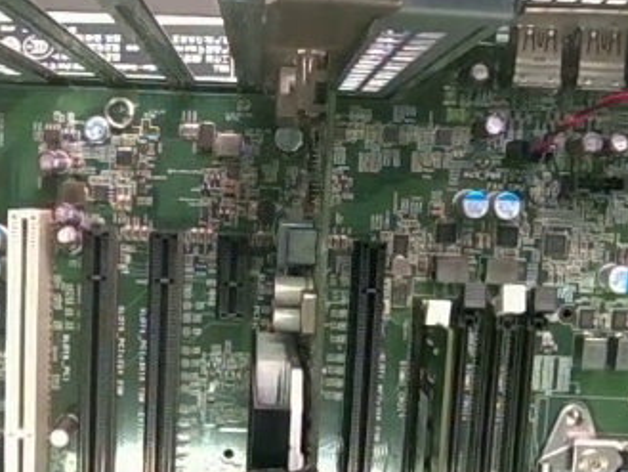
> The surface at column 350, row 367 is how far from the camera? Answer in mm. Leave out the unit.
232
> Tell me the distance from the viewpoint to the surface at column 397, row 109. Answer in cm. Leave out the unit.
23
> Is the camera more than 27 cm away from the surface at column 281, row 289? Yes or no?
no
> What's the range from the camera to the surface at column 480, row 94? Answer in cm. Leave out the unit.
23
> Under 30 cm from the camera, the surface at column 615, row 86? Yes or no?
yes
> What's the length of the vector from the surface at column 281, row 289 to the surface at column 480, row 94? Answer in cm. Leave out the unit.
10
